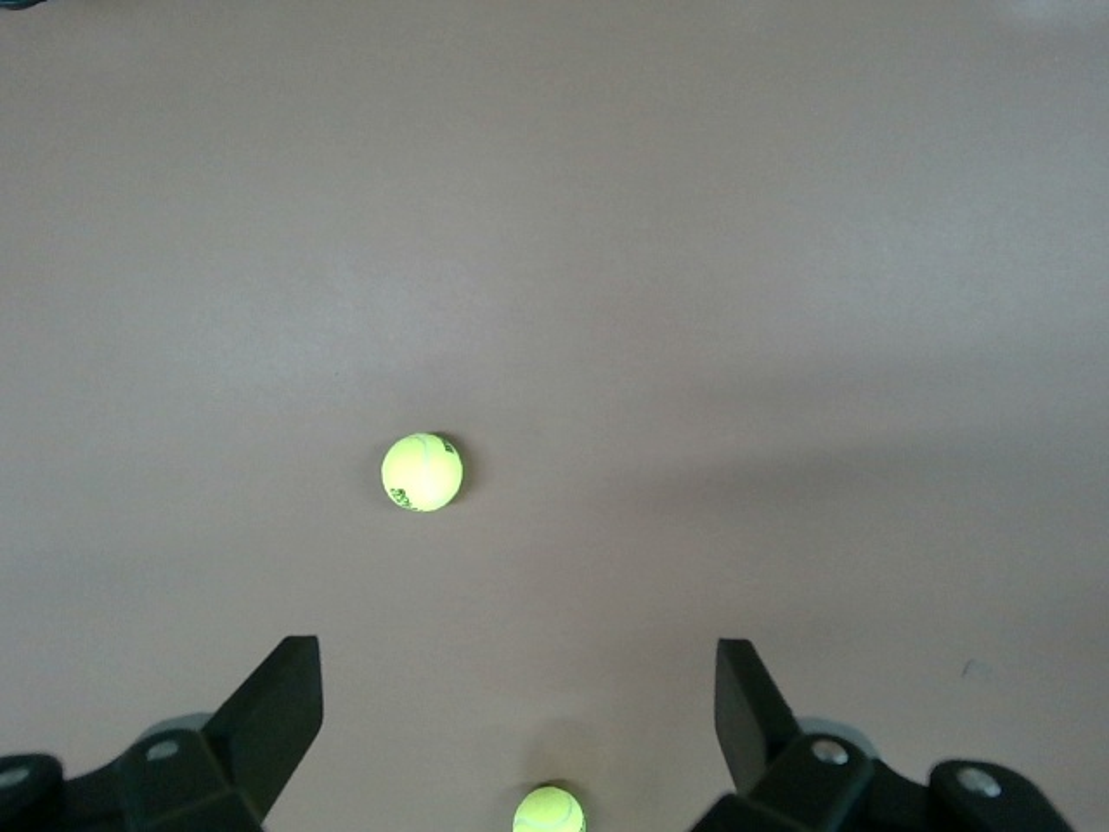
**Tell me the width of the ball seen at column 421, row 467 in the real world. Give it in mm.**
Around 68 mm.

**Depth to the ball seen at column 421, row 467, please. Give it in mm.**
Around 575 mm.

